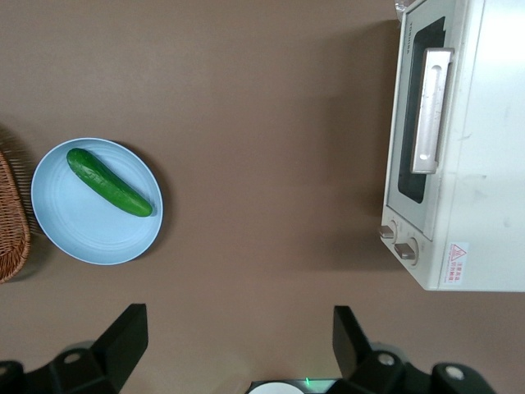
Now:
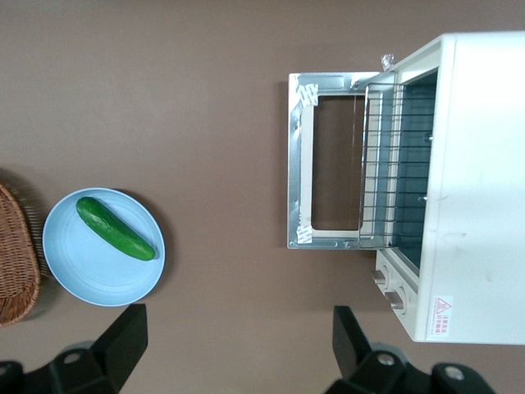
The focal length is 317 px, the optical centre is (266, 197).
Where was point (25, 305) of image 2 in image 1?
[14, 264]
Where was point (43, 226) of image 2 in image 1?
[31, 181]
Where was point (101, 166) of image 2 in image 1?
[93, 115]
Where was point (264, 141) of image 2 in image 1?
[268, 90]
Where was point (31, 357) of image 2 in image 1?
[23, 318]
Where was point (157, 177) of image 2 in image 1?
[153, 128]
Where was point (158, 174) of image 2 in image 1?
[155, 125]
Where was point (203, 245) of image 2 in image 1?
[202, 202]
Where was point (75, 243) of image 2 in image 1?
[66, 198]
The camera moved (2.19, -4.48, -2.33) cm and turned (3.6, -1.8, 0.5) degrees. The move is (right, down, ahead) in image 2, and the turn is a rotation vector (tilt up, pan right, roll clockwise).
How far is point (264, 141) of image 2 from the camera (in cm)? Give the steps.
Same point in image 1: (268, 90)
Lens distortion: small
Corrected for the turn = (268, 90) rotated by (-3.6, 1.8, -0.5) degrees = (277, 112)
Disparity in y = 112 - 141 = -29 px
Pixels from centre = 112 - 197 = -85 px
Depth = (focal length * move down - pixels from centre * move ahead) / disparity = (317 * (-4.48) - (-85) * (-2.33)) / (-29) = (-1420.16 - 198.05) / (-29) = -1618.21 / (-29) = 55.8 cm
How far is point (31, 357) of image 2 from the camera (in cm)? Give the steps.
Same point in image 1: (23, 318)
Lens distortion: small
Corrected for the turn = (23, 318) rotated by (-3.6, 1.8, -0.5) degrees = (33, 340)
Disparity in y = 340 - 357 = -17 px
Pixels from centre = 340 - 197 = 143 px
Depth = (focal length * move down - pixels from centre * move ahead) / disparity = (317 * (-4.48) - 143 * (-2.33)) / (-17) = (-1420.16 - (-333.19)) / (-17) = -1086.97 / (-17) = 63.9 cm
